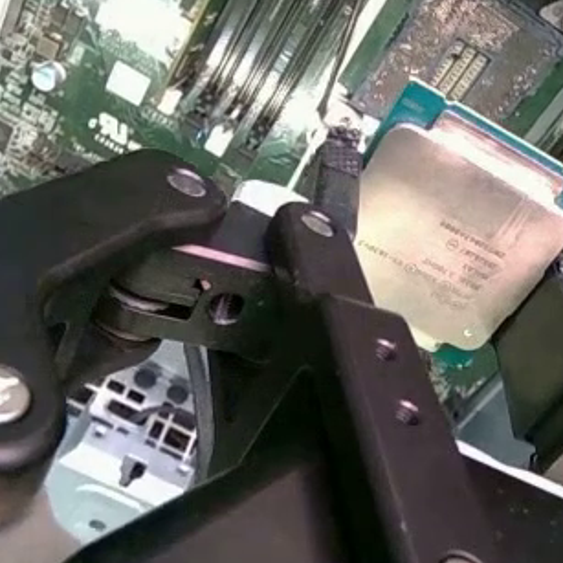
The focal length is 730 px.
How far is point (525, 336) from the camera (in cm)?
14.8
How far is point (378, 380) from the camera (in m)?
0.08
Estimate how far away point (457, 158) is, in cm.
13.5
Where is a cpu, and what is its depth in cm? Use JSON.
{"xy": [466, 220], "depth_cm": 14.1}
